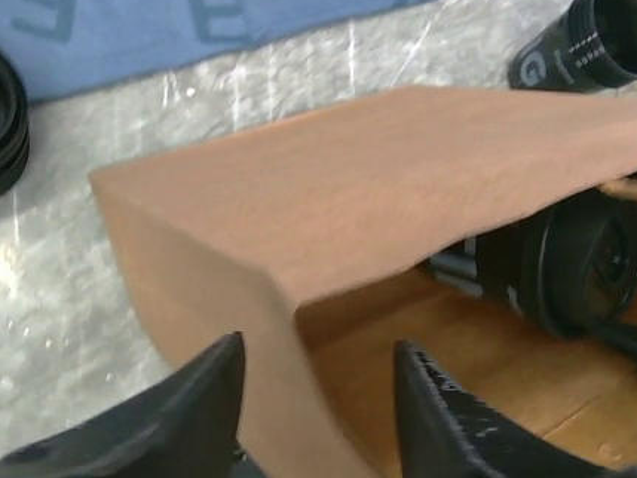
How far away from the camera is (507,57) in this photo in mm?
593

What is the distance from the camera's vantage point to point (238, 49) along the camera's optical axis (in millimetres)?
473

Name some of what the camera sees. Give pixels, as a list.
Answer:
- brown paper bag (360,201)

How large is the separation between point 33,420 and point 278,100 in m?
0.297

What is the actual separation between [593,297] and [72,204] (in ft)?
1.098

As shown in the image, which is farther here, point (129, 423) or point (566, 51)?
point (566, 51)

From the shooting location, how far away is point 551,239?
24.1 centimetres

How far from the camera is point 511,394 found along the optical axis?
0.882 ft

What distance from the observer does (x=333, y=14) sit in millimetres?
515

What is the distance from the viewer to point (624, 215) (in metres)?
0.251

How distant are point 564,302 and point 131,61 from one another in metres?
0.345

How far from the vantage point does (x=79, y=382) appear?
1.277 ft

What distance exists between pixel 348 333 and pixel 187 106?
0.728 feet

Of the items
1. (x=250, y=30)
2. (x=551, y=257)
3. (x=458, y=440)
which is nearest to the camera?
(x=458, y=440)

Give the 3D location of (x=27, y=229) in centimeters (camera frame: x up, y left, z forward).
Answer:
(0.6, 19.3, 39.3)

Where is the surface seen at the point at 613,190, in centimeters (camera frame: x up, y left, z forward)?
(2.0, -12.3, 23.8)

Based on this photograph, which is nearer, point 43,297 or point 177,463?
point 177,463

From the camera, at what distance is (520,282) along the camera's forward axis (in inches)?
9.81
